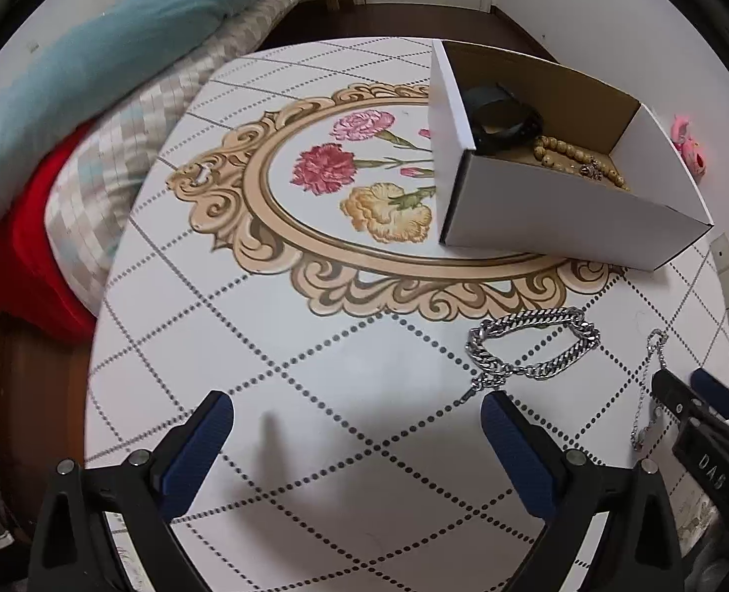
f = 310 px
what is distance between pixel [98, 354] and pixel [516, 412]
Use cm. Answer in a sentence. It comes to 25.0 centimetres.
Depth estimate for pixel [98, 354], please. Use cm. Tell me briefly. Close to 15.2 centimetres.
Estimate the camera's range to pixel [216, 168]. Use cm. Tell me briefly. Depth: 19.8 centimetres.
